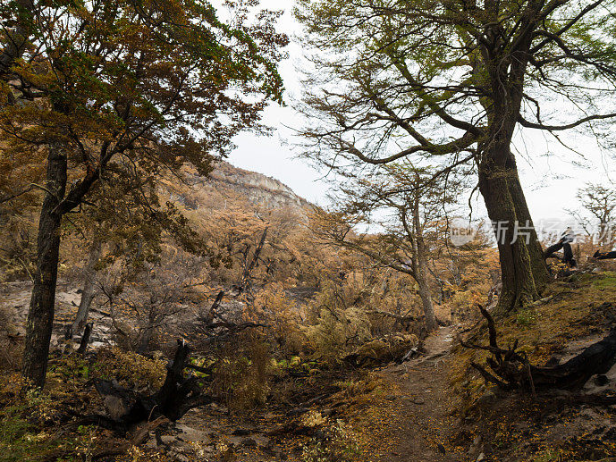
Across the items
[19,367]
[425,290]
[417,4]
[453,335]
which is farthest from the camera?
[425,290]

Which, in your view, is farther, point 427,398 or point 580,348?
point 427,398

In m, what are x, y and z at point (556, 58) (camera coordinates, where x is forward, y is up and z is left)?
(5.17, 2.80, -4.02)

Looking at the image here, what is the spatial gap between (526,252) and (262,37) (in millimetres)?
6846

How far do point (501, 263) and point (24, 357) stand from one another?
978 cm

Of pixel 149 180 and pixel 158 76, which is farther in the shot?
pixel 149 180

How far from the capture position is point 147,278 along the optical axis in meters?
8.65

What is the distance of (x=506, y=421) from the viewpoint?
125 inches

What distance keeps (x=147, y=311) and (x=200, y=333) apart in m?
1.79

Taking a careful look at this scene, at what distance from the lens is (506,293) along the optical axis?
6.96 m

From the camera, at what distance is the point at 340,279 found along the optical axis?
50.3 ft

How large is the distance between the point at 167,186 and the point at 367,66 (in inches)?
279

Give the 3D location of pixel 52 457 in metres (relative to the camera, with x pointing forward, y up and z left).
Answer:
(2.86, -2.29, 2.58)

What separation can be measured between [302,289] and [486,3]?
2215cm

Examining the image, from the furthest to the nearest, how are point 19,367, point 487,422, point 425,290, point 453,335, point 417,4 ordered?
1. point 425,290
2. point 453,335
3. point 19,367
4. point 417,4
5. point 487,422

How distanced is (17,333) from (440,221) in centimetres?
1478

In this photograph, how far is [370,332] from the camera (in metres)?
9.67

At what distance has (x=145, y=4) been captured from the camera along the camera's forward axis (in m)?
4.37

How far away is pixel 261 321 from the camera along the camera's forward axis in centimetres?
1024

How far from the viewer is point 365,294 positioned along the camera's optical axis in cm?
1184

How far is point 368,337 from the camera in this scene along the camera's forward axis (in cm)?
899

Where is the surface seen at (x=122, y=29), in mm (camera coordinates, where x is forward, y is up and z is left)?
(4369, 3028, 2805)

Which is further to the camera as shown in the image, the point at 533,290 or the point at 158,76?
the point at 533,290
